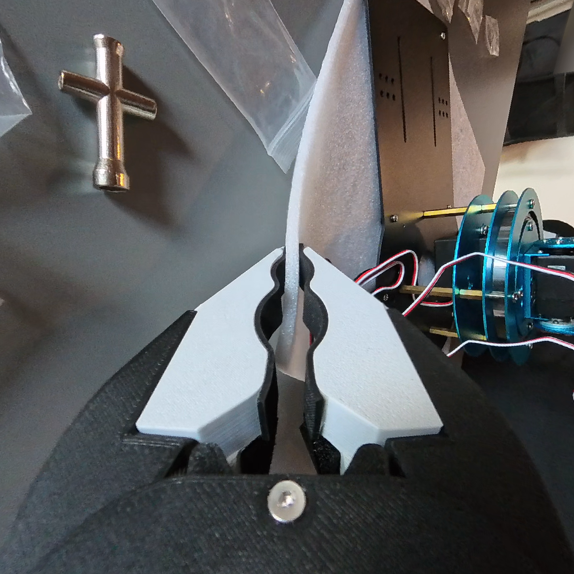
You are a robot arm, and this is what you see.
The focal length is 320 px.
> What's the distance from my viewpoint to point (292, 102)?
Estimated at 155 mm.
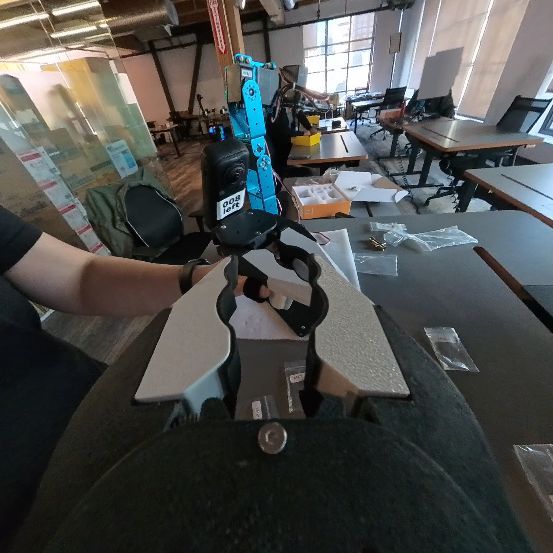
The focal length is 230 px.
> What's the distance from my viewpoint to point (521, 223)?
Estimated at 509 mm.
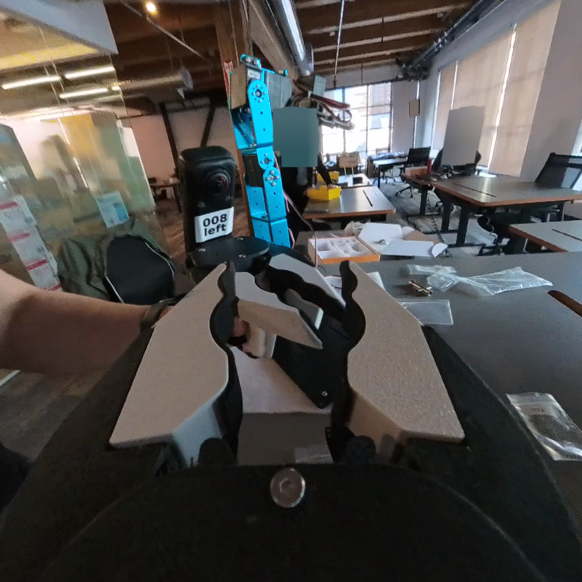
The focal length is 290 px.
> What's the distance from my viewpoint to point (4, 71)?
Estimated at 2175 mm.
